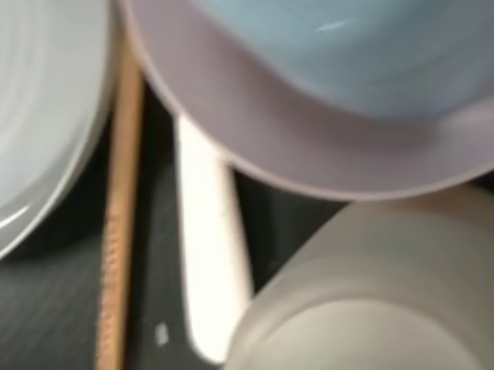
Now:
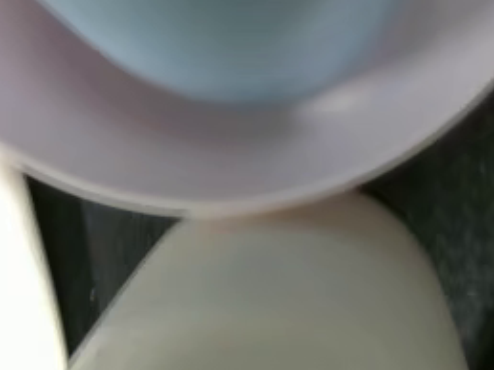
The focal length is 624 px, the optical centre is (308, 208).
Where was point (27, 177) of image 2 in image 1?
[235, 171]
